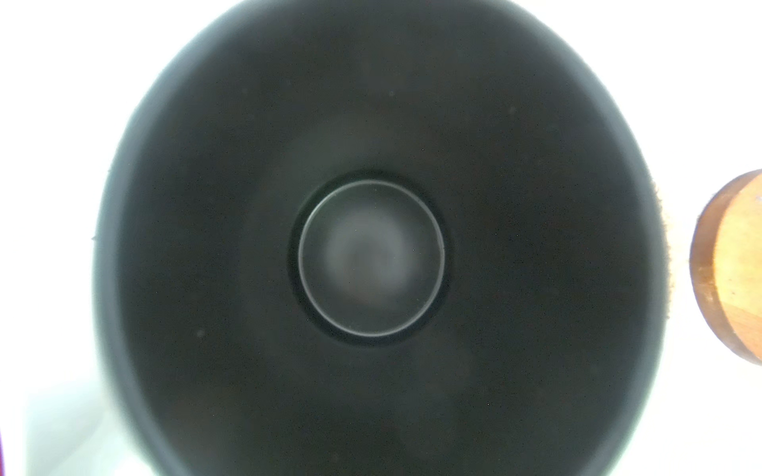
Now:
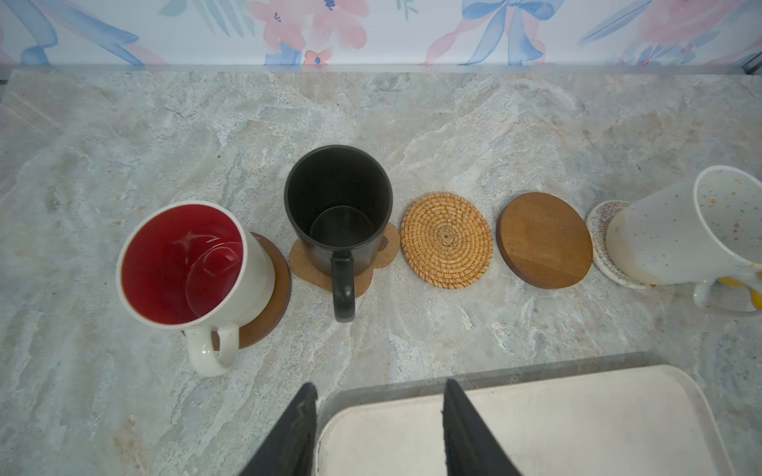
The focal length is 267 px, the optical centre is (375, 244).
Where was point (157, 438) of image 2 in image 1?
out of view
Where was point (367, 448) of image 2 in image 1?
out of view
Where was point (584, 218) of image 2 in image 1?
out of view
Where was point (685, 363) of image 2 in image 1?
out of view
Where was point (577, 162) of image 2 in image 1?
out of view
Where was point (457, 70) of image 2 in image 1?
out of view
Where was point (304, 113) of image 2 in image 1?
out of view
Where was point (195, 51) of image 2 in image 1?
out of view
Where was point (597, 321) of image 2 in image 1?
out of view
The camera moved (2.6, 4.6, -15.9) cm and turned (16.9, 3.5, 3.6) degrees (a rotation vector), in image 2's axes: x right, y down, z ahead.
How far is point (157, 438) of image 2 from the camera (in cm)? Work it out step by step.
Match in image 1: out of view, so can't triangulate
Depth ≈ 22.7 cm
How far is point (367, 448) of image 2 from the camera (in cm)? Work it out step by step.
Match in image 1: out of view, so can't triangulate
Depth ≈ 23.5 cm
